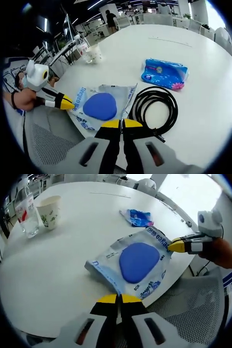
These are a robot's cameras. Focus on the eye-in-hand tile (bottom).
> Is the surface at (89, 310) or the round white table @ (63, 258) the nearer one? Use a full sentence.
Of the surface at (89, 310) and the round white table @ (63, 258), the camera is closer to the surface at (89, 310).
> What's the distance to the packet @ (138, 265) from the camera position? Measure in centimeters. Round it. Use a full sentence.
In this image, the depth of the packet @ (138, 265) is roughly 16 cm.
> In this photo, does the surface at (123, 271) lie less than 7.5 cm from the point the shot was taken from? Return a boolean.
False
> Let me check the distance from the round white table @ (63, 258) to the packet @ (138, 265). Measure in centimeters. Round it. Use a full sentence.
The direct distance between the round white table @ (63, 258) and the packet @ (138, 265) works out to 15 cm.
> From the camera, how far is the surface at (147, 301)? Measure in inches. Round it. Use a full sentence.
Relative to the camera, the surface at (147, 301) sits at a depth of 6 in.
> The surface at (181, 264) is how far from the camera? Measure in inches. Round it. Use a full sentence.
The distance between the lens and the surface at (181, 264) is 10 in.
